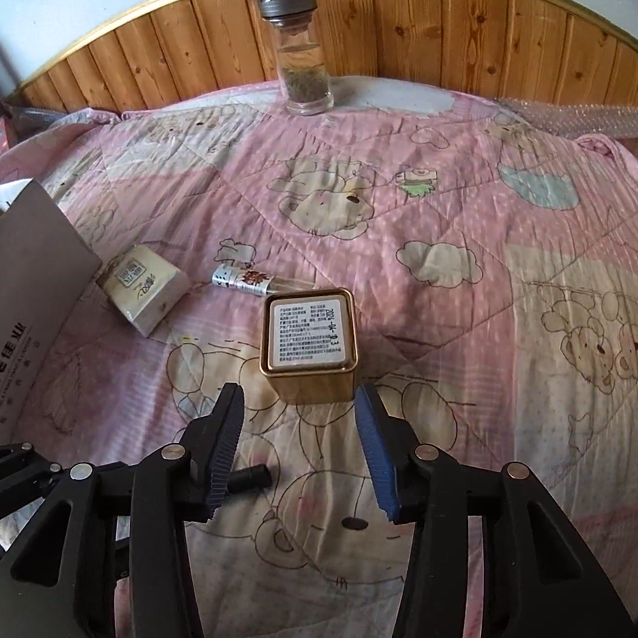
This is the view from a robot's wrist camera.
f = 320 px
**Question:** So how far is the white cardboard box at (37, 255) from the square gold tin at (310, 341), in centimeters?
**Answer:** I'd say 24.8 centimeters.

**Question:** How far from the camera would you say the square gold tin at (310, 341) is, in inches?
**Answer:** Close to 6.0 inches.

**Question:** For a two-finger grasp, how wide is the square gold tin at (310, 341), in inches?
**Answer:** Probably around 1.8 inches.

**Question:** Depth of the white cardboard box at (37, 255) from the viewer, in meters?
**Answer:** That's 0.208 meters.

